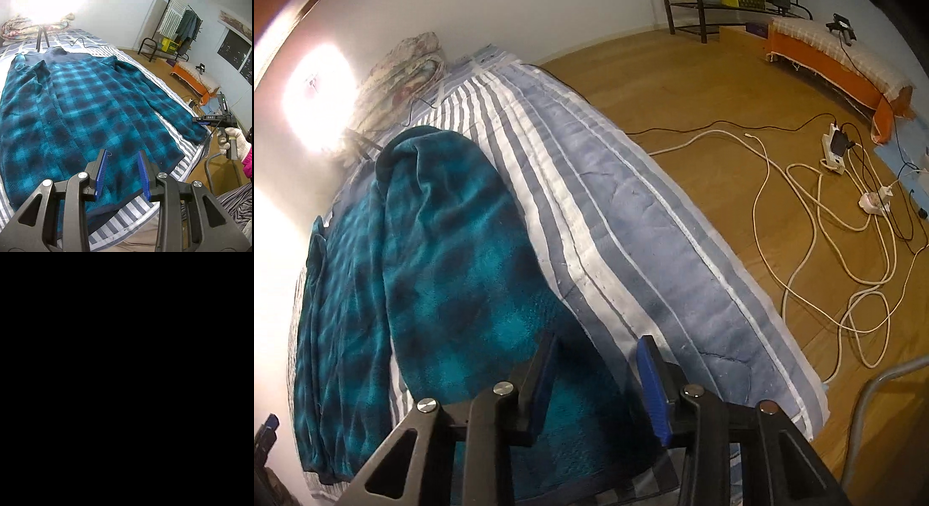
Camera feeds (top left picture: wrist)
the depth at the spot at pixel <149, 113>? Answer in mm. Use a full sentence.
The spot at pixel <149, 113> appears at a camera distance of 334 mm.

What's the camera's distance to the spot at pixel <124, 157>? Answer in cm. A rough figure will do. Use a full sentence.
The distance between the lens and the spot at pixel <124, 157> is 22 cm.

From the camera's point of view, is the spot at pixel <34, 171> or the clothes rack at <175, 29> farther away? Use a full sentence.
Looking at the clothes rack at <175, 29> and the spot at pixel <34, 171>, the one further back is the clothes rack at <175, 29>.

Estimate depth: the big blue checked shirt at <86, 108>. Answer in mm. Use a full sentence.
The big blue checked shirt at <86, 108> lies at roughly 272 mm from the camera.

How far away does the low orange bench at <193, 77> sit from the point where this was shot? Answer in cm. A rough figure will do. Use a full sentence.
Along the camera's viewing axis, the low orange bench at <193, 77> is 144 cm out.

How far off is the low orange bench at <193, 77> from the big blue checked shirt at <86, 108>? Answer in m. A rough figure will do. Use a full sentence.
The big blue checked shirt at <86, 108> and the low orange bench at <193, 77> sit about 1.73 m from each other.

